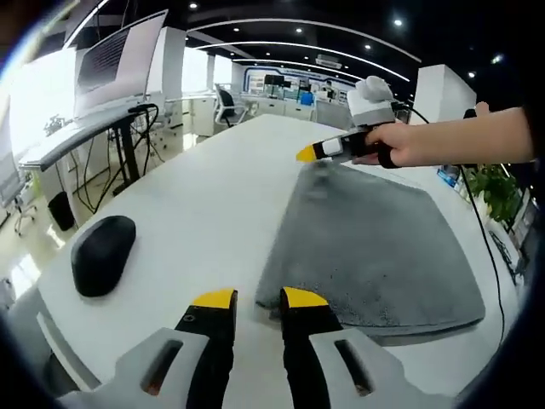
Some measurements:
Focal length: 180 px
Estimate depth: the surface at x=204, y=102.
265.2 centimetres
Pick the farther one: the surface at x=397, y=173 or the surface at x=237, y=100.
the surface at x=237, y=100
Compute the depth of the surface at x=180, y=94 in camera coordinates.
326.8 centimetres
Say how far the surface at x=139, y=194 is from the surface at x=297, y=123.
80.4 centimetres
Let me know whether the surface at x=162, y=241 is farther from the camera than 21 centimetres.
no
